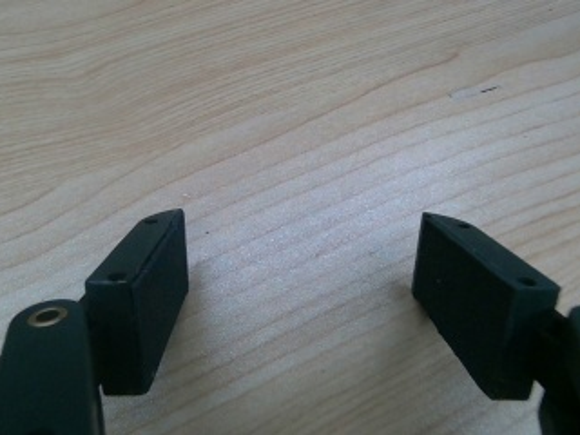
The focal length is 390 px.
The distance between the lens and the point at column 309, row 136 is fourteen centimetres.
The distance between the lens and the point at column 363, row 96 is fifteen centimetres.
The distance between the lens and the point at column 341, row 341 is ten centimetres.
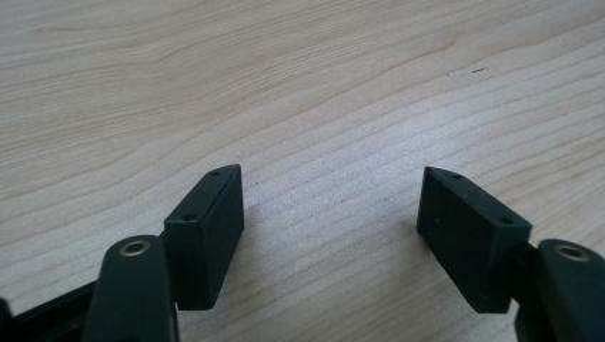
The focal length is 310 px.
The distance between the lens and the point at column 401, row 147 is thirteen centimetres.
The distance between the lens and the point at column 377, row 87 is fourteen centimetres.
The distance between the lens and the point at column 29, row 140 is thirteen centimetres.
